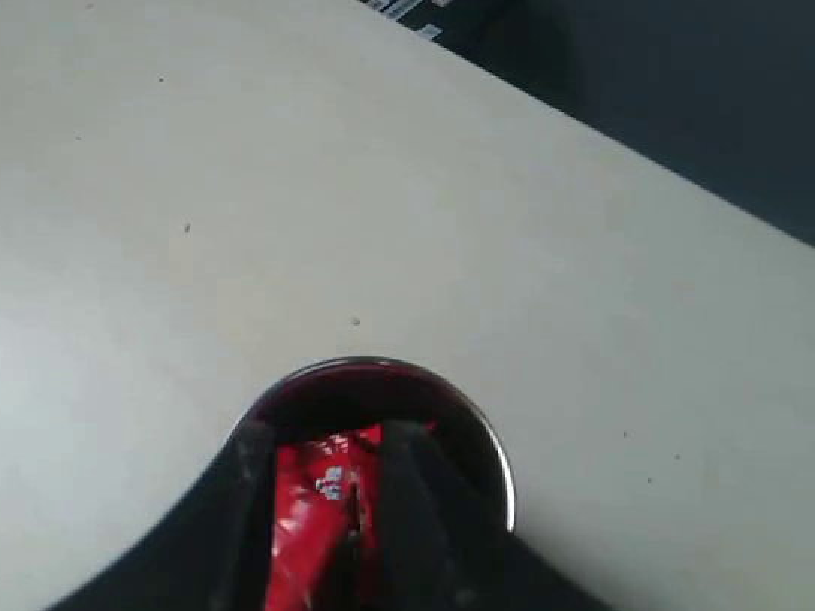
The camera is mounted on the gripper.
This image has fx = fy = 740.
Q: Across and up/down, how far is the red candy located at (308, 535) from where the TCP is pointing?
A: 4 mm to the left and 27 mm down, roughly.
